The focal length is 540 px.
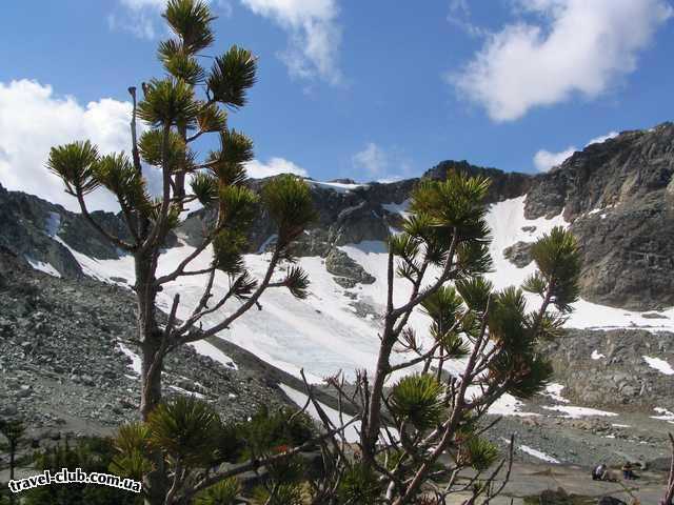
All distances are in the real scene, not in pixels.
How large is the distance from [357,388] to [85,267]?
82.6 metres

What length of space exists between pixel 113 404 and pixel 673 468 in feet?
69.2

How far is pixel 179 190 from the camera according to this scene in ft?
13.7

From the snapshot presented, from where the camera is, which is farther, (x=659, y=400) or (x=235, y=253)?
(x=659, y=400)

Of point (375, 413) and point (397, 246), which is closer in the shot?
point (375, 413)

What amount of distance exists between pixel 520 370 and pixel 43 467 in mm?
5806

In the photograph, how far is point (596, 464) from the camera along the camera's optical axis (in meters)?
36.2

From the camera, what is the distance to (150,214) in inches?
158

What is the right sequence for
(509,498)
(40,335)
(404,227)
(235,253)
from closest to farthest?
(404,227) < (235,253) < (509,498) < (40,335)

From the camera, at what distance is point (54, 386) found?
64.8 feet

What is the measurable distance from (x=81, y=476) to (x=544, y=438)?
44.3 metres

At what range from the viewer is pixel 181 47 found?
4465 mm

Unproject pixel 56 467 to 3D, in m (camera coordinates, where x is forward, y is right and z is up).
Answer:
(6.55, -3.38, -2.59)

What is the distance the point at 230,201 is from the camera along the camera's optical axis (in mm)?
3828

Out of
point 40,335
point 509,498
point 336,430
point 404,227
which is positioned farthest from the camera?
point 40,335

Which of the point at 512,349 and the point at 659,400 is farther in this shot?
the point at 659,400

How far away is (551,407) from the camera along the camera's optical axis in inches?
2418

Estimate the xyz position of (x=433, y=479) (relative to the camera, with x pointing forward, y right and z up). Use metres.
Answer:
(2.82, 0.50, -1.18)

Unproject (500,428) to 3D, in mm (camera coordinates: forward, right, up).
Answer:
(43250, 13033, -14039)

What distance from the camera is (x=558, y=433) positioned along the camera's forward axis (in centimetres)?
4562

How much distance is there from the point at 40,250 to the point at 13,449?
6851cm

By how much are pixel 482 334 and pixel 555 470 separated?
28.8m

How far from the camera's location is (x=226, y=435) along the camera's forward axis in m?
3.11
